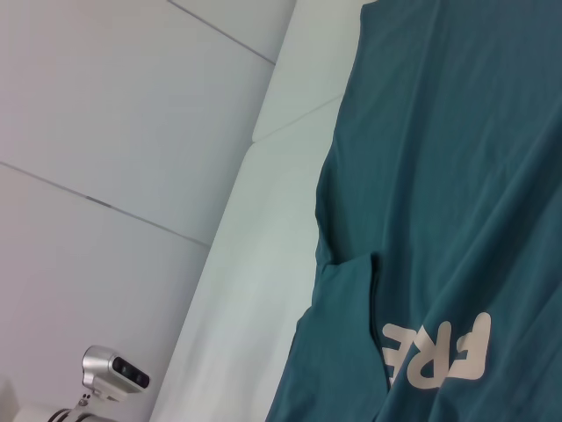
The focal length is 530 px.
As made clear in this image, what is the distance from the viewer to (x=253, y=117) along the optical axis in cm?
109.7

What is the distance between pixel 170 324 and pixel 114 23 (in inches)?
22.45

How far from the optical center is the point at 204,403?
74.7 cm

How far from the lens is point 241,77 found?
42.94 inches

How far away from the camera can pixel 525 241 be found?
0.359 meters

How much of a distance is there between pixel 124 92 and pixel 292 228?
1.581 feet

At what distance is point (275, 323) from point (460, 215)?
0.295 meters

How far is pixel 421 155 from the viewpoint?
0.515 meters

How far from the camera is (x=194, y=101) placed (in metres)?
1.048

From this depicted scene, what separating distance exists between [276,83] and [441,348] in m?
0.754

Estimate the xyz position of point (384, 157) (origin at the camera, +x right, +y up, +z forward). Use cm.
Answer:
(10.5, 6.0, 57.2)

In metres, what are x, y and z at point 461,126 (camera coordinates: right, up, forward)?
(0.158, 0.079, 0.483)

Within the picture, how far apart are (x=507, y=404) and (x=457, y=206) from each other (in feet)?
0.561

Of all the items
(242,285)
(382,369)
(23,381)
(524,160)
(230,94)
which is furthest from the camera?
(230,94)

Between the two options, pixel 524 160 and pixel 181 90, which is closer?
pixel 524 160

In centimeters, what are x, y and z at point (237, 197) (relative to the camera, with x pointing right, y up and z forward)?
(-8.9, 3.0, 97.6)

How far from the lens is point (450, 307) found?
0.377m

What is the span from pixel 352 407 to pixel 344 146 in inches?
12.77

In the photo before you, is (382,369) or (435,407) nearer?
(435,407)

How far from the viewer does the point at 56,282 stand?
0.940 m

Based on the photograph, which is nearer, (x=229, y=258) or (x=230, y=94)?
(x=229, y=258)

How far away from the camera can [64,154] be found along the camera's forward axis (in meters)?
0.949

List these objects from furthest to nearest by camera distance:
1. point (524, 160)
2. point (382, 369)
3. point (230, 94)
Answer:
point (230, 94) → point (382, 369) → point (524, 160)
